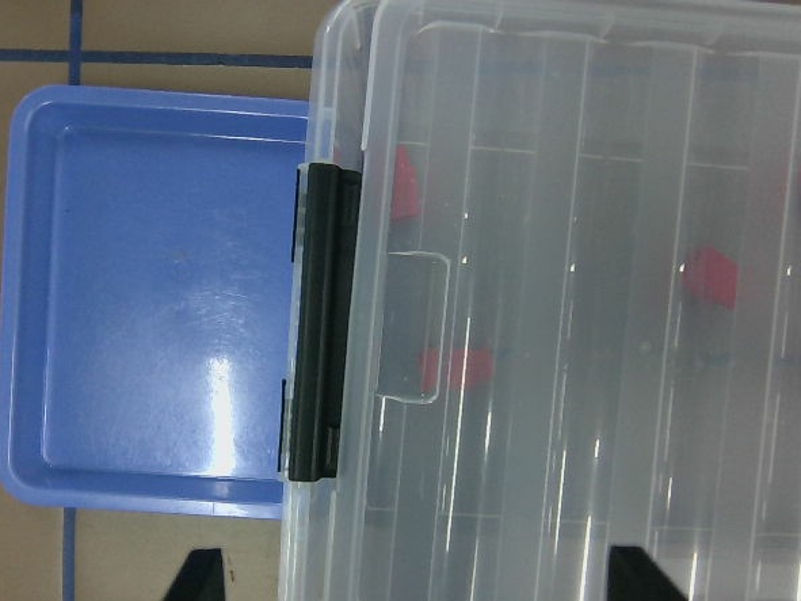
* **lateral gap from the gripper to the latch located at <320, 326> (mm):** left 41
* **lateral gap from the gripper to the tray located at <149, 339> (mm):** left 196
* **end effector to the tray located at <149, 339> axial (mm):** 363
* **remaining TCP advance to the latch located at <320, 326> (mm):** 196
